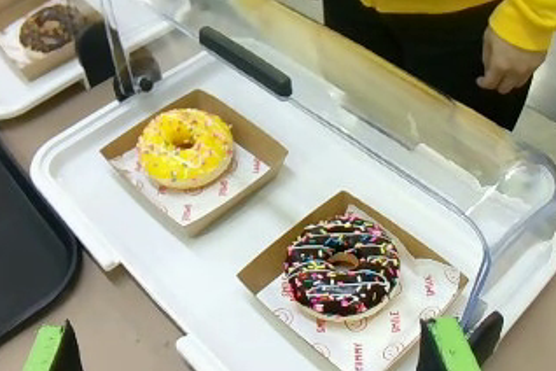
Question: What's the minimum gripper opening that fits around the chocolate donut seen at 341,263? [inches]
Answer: 3.5 inches

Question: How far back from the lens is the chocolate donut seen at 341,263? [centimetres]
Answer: 49.3 centimetres

